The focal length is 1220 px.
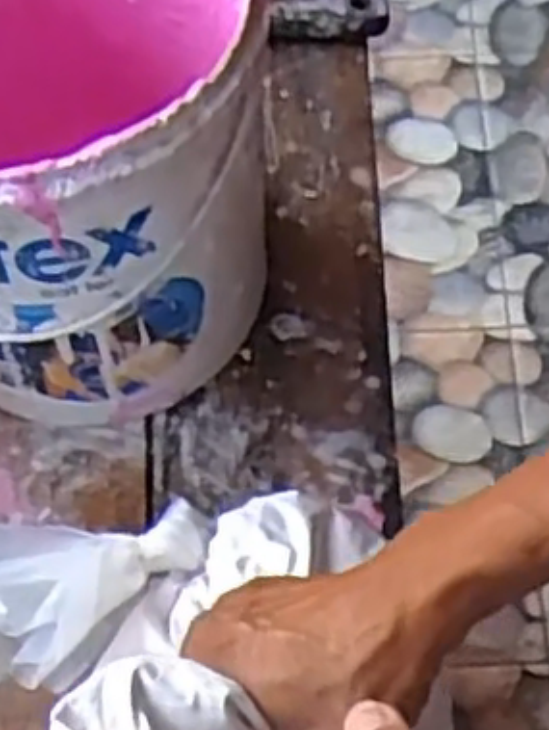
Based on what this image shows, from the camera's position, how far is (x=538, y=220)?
1.566 metres

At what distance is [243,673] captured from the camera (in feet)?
1.267

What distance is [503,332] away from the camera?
1.486m

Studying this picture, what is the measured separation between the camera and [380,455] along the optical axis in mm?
596

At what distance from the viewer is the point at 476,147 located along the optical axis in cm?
161.7

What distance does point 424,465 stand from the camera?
1.413m

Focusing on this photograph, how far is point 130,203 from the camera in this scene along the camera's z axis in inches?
18.12

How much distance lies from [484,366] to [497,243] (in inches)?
6.97

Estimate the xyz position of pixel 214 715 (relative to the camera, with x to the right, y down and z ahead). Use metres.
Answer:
(-0.019, 0.110, 0.375)

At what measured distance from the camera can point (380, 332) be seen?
62.5 cm

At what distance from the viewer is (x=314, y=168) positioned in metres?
0.674

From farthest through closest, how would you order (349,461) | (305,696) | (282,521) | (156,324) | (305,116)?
(305,116)
(349,461)
(156,324)
(282,521)
(305,696)

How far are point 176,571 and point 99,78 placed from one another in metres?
0.257

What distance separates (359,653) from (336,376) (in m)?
0.254

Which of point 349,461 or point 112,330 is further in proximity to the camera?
point 349,461

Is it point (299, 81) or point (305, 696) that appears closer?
point (305, 696)

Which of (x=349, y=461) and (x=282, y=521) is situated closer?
(x=282, y=521)

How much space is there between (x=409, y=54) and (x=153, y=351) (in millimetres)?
1201

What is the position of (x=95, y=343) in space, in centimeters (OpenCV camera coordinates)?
(-7.8, -0.9, 53.3)

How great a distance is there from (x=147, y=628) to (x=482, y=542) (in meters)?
0.169

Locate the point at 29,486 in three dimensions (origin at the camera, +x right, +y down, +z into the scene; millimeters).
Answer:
(-118, 58, 584)

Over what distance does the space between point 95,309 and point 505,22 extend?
1327 mm

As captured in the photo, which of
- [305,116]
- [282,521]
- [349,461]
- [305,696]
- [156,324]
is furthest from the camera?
[305,116]
